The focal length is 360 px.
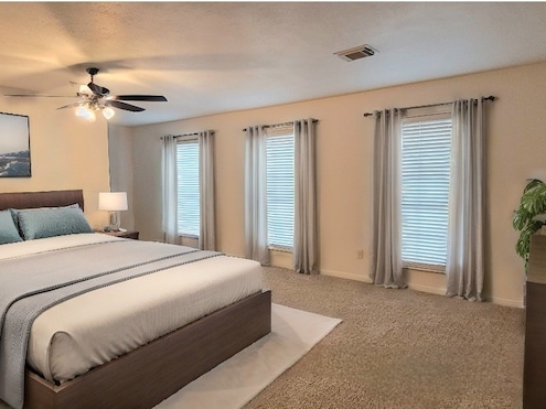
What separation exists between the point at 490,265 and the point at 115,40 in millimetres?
4026

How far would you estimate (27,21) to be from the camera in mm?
2315

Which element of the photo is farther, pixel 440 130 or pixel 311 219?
pixel 311 219

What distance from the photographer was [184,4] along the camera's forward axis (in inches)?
85.1

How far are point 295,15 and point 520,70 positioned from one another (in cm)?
248

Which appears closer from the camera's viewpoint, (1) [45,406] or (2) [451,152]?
(1) [45,406]

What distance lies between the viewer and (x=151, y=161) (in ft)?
22.0

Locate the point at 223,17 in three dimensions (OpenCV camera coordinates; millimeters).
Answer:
(-322, -1213, 2332)

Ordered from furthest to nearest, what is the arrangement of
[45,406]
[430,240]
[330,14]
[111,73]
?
[430,240] > [111,73] > [330,14] > [45,406]

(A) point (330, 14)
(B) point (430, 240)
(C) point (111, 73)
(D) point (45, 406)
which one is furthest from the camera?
(B) point (430, 240)

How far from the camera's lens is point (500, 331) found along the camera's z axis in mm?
3072

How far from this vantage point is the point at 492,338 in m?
2.95

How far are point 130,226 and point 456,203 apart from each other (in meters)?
5.74

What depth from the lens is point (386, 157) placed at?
13.8ft

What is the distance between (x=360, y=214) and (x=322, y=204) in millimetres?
530

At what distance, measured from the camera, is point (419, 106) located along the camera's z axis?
4.02m

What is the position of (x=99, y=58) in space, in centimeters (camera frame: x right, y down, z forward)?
(-148, -124, 307)

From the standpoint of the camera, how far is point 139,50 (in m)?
2.89

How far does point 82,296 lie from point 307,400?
147 centimetres

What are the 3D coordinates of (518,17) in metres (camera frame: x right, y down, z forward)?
(1.62, -1.24, 2.40)

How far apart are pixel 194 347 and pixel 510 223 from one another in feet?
10.6

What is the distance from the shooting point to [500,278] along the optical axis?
3703 millimetres

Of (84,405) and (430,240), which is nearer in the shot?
(84,405)
